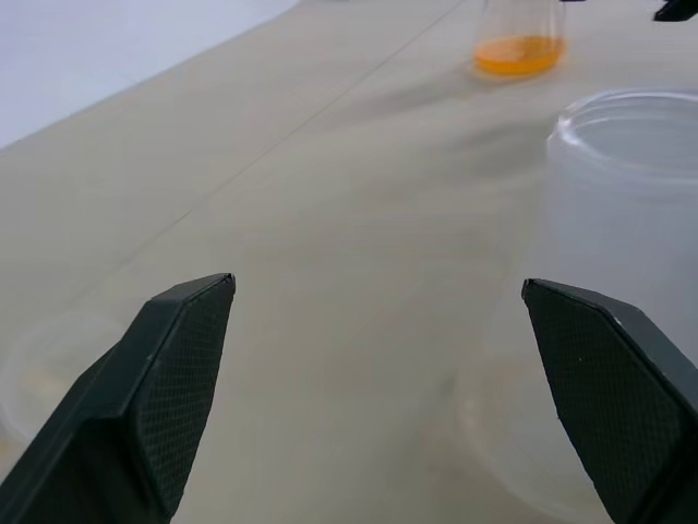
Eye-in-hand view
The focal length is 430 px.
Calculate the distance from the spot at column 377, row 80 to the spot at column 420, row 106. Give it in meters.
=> ~0.090 meters
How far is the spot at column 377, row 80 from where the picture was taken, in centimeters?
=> 46.7 centimeters or so.
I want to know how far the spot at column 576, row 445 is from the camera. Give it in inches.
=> 3.1 inches.
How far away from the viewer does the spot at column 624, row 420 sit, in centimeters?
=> Maybe 6.6 centimeters.
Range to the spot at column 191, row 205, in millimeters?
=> Close to 339 millimeters.
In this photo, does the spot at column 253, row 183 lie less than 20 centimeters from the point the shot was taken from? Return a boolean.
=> false
